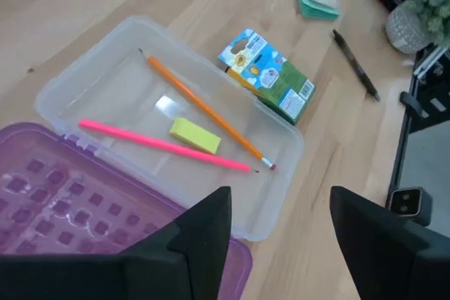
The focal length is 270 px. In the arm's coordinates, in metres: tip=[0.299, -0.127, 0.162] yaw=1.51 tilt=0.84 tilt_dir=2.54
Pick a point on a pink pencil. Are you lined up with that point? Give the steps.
Pink pencil: pixel (160, 143)
Spot straight below the gripper: (178, 226)
Error right in the image ~ -0.026 m
Error up in the image ~ 0.075 m
Image right, in the arm's axes = (cos(yaw), sin(yaw)) = (cos(1.51), sin(1.51)) = (0.061, 0.998)
Image up, in the arm's axes = (-sin(yaw), cos(yaw)) = (-0.998, 0.061)
Move = error right * image right + error up * image up = -0.026 * (0.061, 0.998) + 0.075 * (-0.998, 0.061) = (-0.076, -0.021) m
Target = tip + move = (0.299, -0.127) + (-0.076, -0.021) = (0.223, -0.148) m
Distance to move = sqrt((-0.076)**2 + (-0.021)**2) = 0.079 m
Lined up (within 0.02 m)? 0.079 >= 0.02, so no
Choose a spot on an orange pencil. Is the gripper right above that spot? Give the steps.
Orange pencil: pixel (207, 107)
Spot straight below the gripper: (178, 226)
Error right in the image ~ 0.016 m
Error up in the image ~ 0.124 m
Image right, in the arm's axes = (cos(yaw), sin(yaw)) = (cos(1.51), sin(1.51)) = (0.061, 0.998)
Image up, in the arm's axes = (-sin(yaw), cos(yaw)) = (-0.998, 0.061)
Move = error right * image right + error up * image up = 0.016 * (0.061, 0.998) + 0.124 * (-0.998, 0.061) = (-0.123, 0.024) m
Target = tip + move = (0.299, -0.127) + (-0.123, 0.024) = (0.176, -0.103) m
Distance to move = sqrt((-0.123)**2 + 0.024**2) = 0.125 m
Lined up (within 0.02 m)? 0.125 >= 0.02, so no
